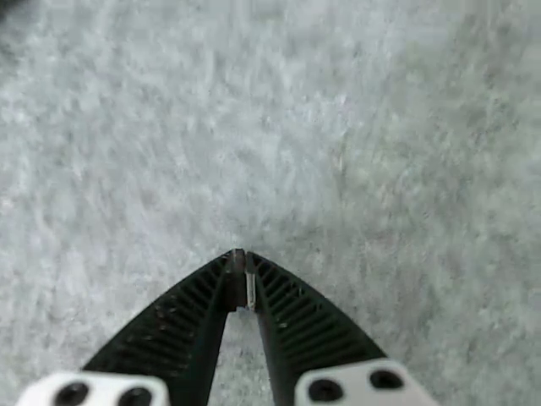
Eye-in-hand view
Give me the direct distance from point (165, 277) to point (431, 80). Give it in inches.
4.1 inches
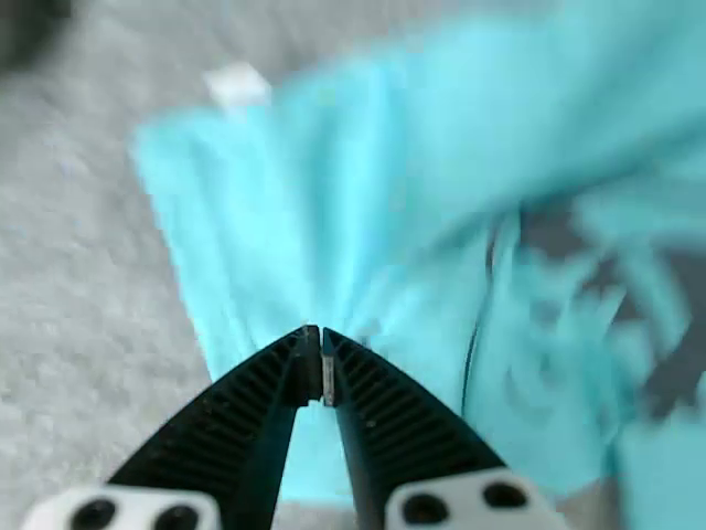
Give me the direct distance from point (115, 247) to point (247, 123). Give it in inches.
2.6 inches
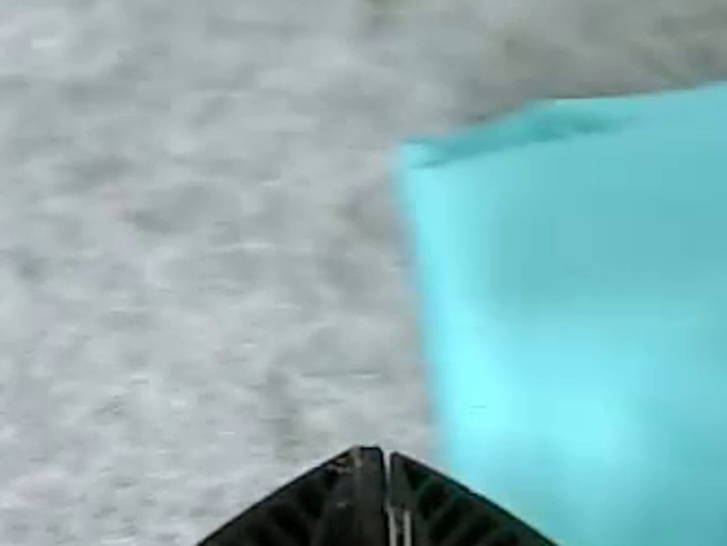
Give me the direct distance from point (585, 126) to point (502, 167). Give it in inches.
0.6 inches
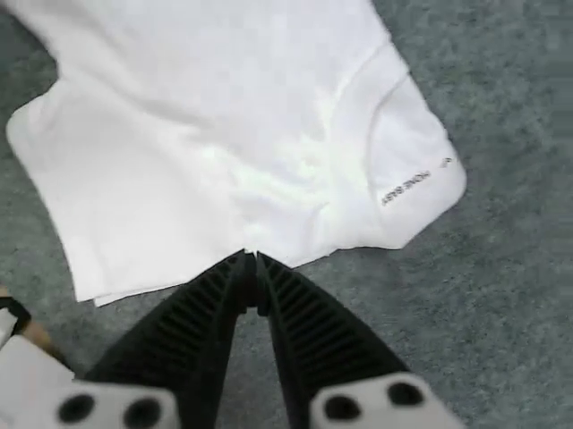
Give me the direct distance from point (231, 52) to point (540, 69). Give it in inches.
6.4 inches
